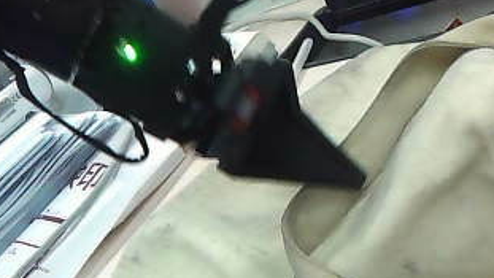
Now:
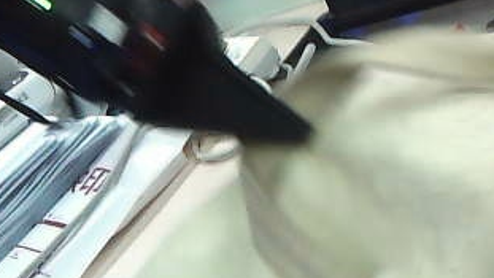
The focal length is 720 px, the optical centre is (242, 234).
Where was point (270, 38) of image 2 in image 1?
[268, 33]
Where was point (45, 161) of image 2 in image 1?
[42, 156]
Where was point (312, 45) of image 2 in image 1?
[309, 40]
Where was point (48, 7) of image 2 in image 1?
moved
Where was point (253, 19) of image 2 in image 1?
[251, 15]
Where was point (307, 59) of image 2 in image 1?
[305, 53]
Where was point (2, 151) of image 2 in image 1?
out of view
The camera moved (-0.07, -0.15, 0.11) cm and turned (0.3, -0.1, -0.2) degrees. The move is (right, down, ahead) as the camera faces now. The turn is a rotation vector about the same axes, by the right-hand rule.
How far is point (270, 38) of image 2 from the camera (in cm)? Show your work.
Same point in image 1: (268, 33)
Lens distortion: small
With the camera's turn undone = (268, 33) rotated by (-0.3, 0.1, 0.2) degrees = (270, 37)
Shift in y = 37 - 38 = -1 px, too small to triangulate
Depth ≈ 82.8 cm
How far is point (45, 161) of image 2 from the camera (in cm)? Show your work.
Same point in image 1: (42, 156)
Lens distortion: small
With the camera's turn undone = (42, 156) rotated by (-0.3, 0.1, 0.2) degrees = (44, 159)
Shift in y = 159 - 161 = -2 px, too small to triangulate
Depth ≈ 74.3 cm
